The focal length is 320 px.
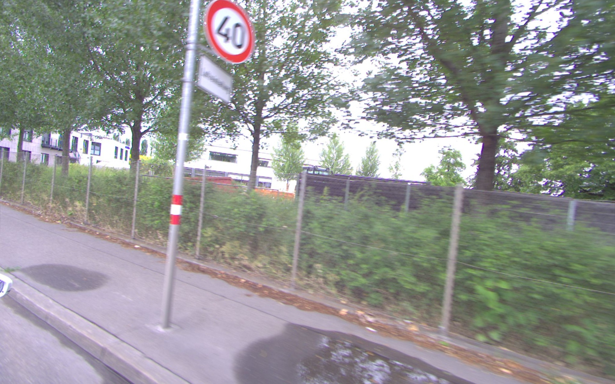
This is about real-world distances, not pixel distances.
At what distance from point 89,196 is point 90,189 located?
0.21m

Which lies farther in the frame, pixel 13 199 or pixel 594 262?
pixel 13 199

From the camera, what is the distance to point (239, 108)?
5.77m

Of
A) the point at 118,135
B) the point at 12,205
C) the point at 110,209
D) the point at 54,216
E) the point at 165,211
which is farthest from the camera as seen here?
the point at 12,205

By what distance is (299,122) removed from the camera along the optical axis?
730 centimetres

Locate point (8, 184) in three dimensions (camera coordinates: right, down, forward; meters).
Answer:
(-10.29, -0.54, 10.82)

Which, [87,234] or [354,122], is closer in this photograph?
[354,122]

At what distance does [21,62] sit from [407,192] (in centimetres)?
1213

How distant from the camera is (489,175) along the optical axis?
5.05 m

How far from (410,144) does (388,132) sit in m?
0.96

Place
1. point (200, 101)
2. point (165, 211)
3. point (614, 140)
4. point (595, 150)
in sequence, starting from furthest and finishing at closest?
point (165, 211), point (200, 101), point (595, 150), point (614, 140)

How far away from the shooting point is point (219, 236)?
5.55m

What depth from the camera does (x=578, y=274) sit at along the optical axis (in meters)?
2.95

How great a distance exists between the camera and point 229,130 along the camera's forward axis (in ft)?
27.2

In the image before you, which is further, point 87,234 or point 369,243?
point 87,234

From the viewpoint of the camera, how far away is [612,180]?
76.1ft

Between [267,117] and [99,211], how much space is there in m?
4.54

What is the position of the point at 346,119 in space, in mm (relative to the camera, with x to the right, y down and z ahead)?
(544, -1118, 4550)

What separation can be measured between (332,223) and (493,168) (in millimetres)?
2852

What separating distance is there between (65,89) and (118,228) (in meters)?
3.34

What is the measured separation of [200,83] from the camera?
2932 mm

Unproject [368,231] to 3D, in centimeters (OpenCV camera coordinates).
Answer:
(75, 37, 395)

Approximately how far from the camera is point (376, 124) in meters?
4.69
